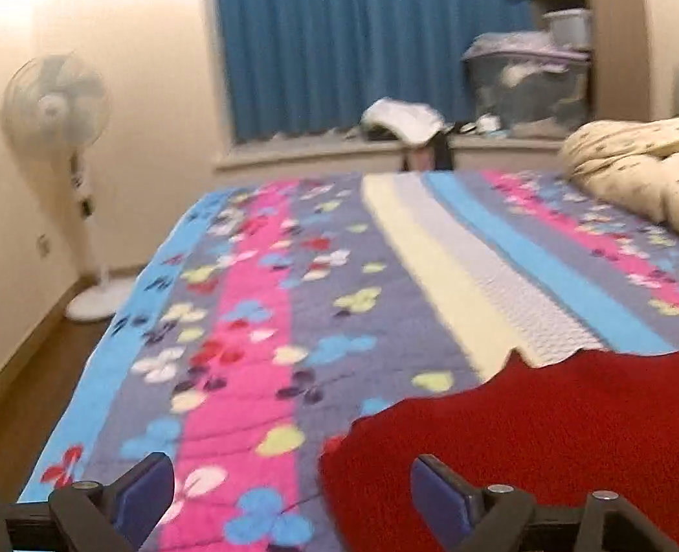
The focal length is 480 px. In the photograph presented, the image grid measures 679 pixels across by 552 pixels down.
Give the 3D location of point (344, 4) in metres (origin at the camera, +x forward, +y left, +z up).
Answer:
(2.393, -0.060, 1.519)

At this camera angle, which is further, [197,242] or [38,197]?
[38,197]

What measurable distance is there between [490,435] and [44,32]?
7.546ft

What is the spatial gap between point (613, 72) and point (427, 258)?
202.3 centimetres

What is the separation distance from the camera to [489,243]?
3.088 ft

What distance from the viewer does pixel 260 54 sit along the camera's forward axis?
96.63 inches

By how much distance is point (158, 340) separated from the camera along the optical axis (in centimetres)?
62.2

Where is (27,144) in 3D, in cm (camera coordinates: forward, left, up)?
(155.7, 119.1, 56.3)

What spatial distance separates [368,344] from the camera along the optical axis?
586 mm

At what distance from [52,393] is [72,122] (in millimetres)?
1017

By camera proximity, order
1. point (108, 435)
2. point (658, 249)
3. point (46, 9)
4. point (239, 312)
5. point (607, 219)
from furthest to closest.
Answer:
point (46, 9), point (607, 219), point (658, 249), point (239, 312), point (108, 435)

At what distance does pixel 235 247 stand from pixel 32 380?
3.403 ft

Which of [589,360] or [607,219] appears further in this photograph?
[607,219]

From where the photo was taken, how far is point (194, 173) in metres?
2.026

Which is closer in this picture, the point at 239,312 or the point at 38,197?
the point at 239,312

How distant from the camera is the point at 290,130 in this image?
2623 millimetres

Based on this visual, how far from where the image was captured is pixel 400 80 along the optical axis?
8.401 feet

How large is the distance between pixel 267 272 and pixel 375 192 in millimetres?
632

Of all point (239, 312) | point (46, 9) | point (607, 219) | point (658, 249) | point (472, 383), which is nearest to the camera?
point (472, 383)

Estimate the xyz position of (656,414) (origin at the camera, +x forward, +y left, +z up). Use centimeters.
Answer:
(36.8, -30.1, -11.6)

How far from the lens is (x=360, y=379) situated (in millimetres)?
512

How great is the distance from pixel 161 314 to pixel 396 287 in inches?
14.30

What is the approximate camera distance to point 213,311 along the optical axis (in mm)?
700
